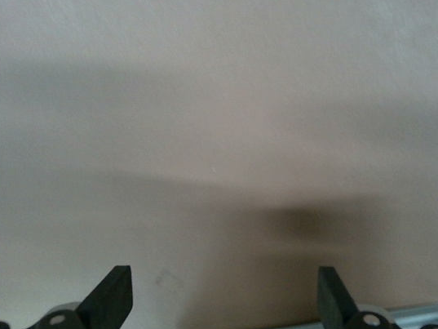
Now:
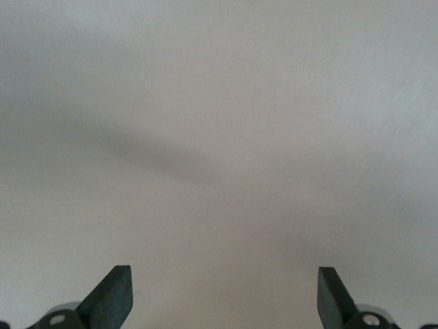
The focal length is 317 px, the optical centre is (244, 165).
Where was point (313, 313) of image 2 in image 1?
[390, 252]
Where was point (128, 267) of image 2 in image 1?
on the gripper
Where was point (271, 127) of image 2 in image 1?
[261, 8]
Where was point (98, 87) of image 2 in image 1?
[27, 26]
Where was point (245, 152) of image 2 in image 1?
[236, 55]
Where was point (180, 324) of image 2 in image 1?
[226, 300]
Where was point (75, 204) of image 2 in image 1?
[58, 185]
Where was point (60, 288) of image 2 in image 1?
[80, 287]
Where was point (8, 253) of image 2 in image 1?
[12, 260]
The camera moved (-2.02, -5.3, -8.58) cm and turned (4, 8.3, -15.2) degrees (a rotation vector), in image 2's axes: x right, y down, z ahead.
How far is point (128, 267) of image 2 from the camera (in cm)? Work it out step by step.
Match in image 1: it moves with the camera, so can't triangulate
Depth by eye ≈ 14.9 cm
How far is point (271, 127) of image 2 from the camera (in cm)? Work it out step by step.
Match in image 1: (261, 8)
Lens distortion: small
Corrected for the turn = (261, 8) rotated by (-4, -8.3, 15.2) degrees = (252, 39)
Disparity in y = 39 - 127 = -88 px
Pixels from centre = 39 - 165 = -126 px
Depth = (focal length · move down - pixels from centre · move ahead) / disparity = (317 · (-5.3) - (-126) · (-8.58)) / (-88) = (-1680.1 - 1081.08) / (-88) = -2761.18 / (-88) = 31.4 cm
